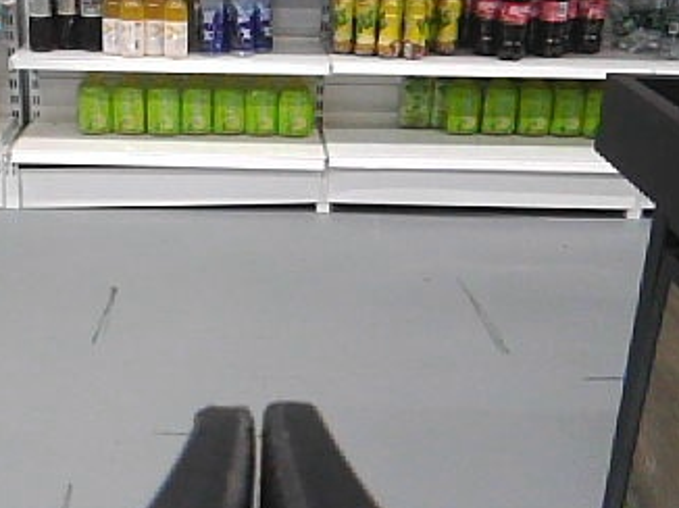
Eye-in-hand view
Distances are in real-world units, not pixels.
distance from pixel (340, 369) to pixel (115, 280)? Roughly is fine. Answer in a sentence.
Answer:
The vector from pixel (340, 369) to pixel (115, 280) has a length of 2 feet.
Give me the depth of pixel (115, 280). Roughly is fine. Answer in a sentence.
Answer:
The depth at pixel (115, 280) is 8 feet.
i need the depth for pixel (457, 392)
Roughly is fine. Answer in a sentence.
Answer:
From where the picture was taken, pixel (457, 392) is about 7 feet away.
